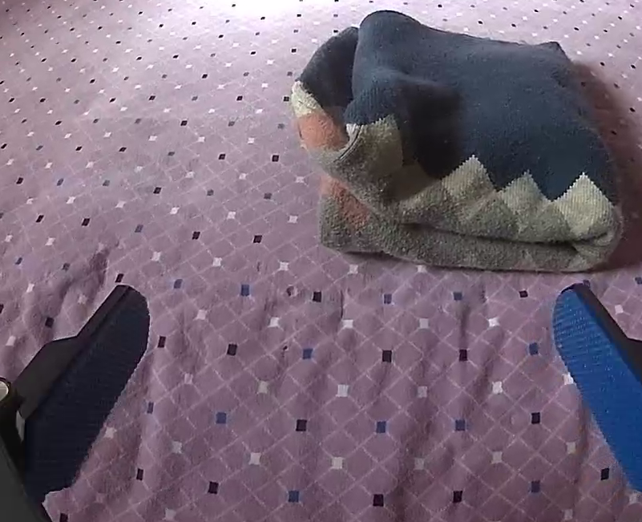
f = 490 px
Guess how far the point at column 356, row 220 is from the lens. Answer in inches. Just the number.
13.8
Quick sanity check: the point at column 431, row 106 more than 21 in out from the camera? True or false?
False
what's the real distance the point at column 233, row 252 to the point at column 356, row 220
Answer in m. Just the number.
0.104
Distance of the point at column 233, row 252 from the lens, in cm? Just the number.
38.8
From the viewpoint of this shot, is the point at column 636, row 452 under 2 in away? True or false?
False
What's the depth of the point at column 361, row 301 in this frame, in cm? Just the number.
36.1
